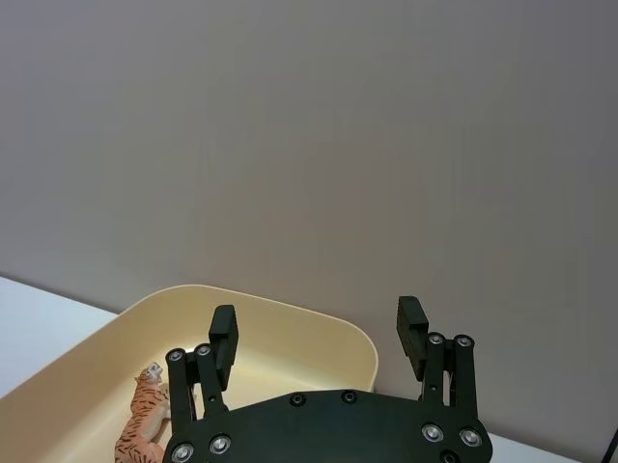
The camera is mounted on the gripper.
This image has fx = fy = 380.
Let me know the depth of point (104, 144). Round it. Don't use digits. thirty-eight centimetres
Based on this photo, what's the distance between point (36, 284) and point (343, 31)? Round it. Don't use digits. fifty-seven centimetres
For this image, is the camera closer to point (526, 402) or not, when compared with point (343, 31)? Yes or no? no
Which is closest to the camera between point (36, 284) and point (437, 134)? point (437, 134)
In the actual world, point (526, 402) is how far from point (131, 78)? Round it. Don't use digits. forty-four centimetres
